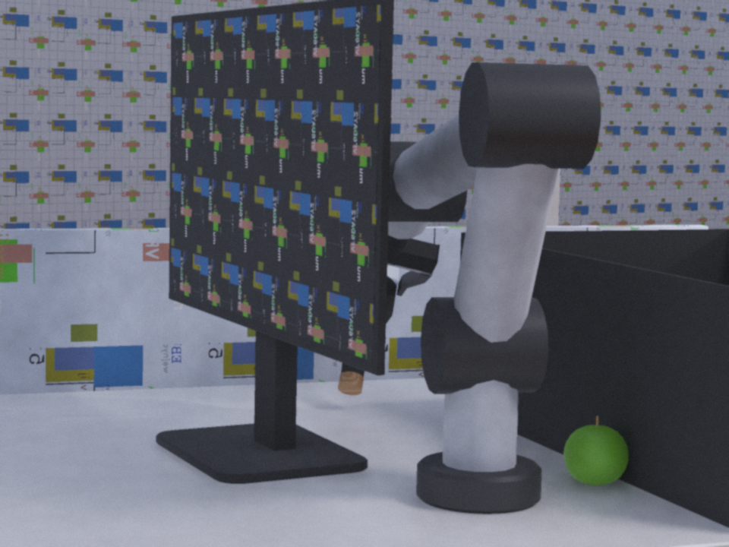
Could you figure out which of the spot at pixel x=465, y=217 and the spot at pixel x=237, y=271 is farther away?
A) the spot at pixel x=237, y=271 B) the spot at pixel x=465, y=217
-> B
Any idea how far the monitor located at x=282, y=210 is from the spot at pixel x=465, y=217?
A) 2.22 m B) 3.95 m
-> B
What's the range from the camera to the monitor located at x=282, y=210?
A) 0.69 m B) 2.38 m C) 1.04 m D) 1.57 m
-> D
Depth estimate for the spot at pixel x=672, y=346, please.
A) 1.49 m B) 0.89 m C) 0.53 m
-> A
